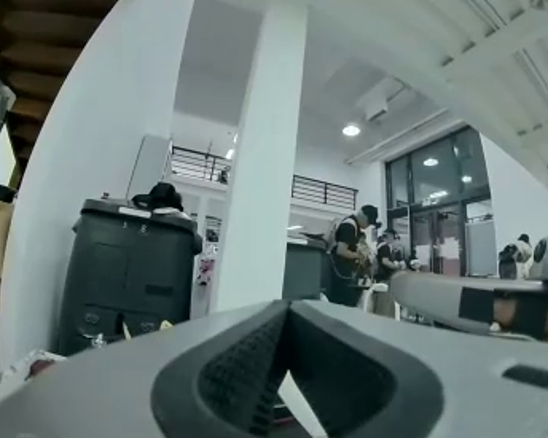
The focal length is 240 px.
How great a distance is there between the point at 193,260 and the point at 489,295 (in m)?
1.130

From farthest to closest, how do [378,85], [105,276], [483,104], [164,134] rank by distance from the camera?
1. [378,85]
2. [164,134]
3. [483,104]
4. [105,276]

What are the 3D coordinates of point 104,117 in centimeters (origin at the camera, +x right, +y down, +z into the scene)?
(-97.5, -55.0, 113.6)

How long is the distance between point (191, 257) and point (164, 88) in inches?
88.23

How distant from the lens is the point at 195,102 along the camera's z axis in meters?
5.973

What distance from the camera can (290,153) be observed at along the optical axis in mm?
866

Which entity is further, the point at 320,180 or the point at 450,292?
the point at 320,180

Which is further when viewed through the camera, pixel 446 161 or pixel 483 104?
pixel 446 161

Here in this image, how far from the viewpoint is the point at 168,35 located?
174.6 centimetres

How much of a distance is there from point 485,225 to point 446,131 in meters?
2.580

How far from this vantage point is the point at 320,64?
13.532ft

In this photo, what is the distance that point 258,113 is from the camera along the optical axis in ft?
2.767

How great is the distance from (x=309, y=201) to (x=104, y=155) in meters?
6.092

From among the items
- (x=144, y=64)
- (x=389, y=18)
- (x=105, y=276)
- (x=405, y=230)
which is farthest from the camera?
(x=405, y=230)

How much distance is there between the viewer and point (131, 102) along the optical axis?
1499 millimetres

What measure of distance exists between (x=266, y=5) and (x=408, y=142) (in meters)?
6.023

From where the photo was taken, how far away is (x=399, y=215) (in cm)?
645.0

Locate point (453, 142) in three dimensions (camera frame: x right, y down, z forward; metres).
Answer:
(4.658, -1.887, 5.072)

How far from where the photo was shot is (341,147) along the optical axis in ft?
22.569

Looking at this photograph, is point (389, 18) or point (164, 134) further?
point (164, 134)

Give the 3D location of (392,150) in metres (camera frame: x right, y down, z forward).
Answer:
(3.407, -1.919, 6.201)

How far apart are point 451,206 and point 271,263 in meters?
6.123

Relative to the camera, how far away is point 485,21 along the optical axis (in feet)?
3.291
